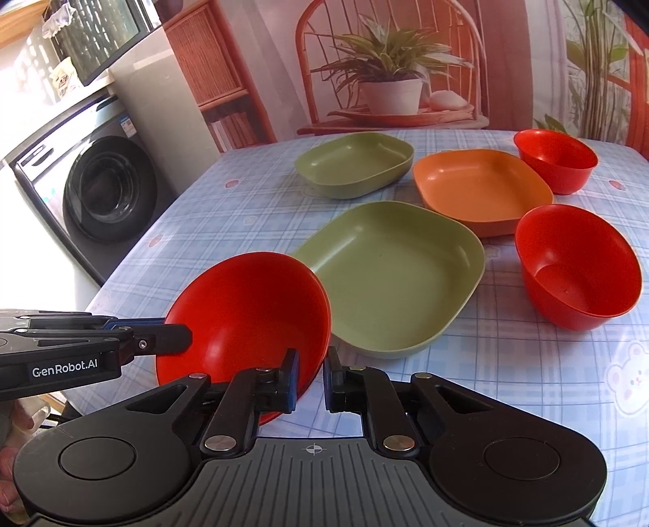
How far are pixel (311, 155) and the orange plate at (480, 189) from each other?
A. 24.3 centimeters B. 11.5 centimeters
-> A.
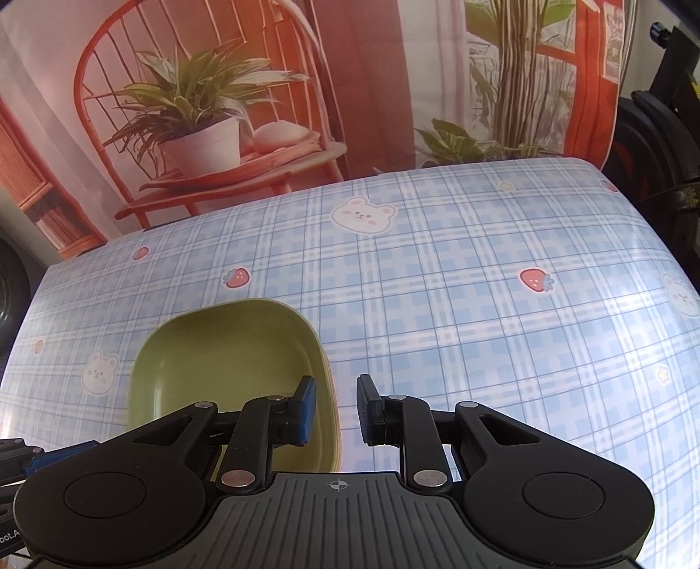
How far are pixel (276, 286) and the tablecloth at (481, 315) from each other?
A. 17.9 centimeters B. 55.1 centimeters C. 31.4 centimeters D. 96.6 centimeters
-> A.
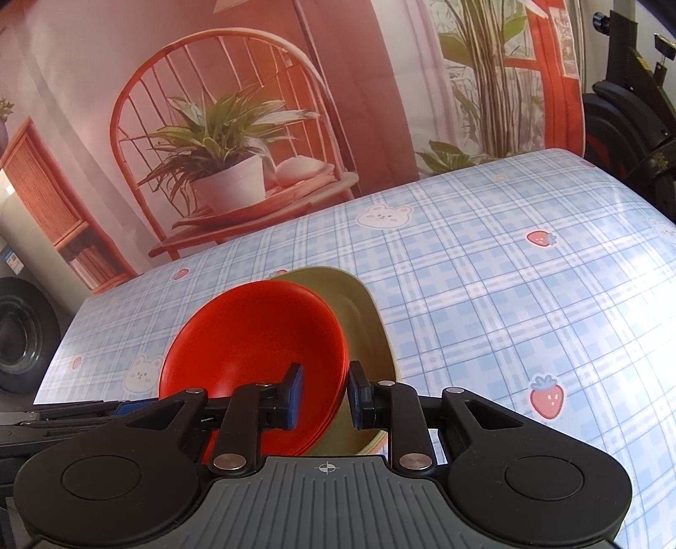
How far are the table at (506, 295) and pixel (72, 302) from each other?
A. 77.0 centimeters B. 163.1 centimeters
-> B.
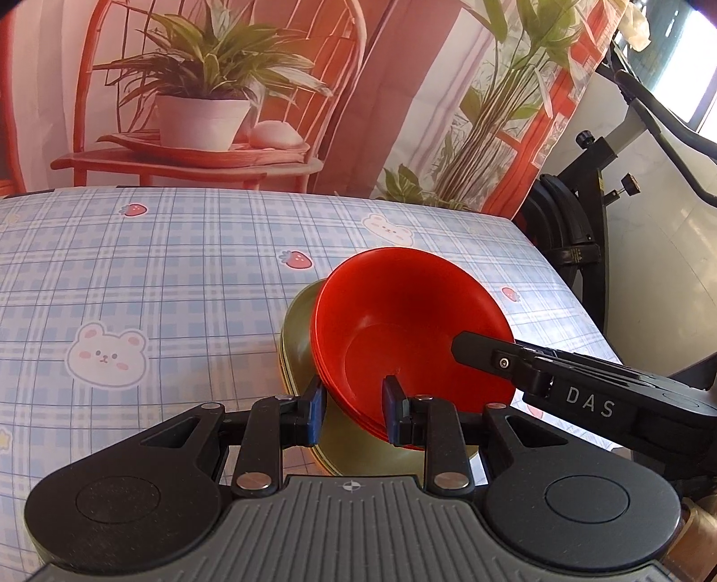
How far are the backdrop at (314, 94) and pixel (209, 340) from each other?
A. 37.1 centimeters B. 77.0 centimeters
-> A.
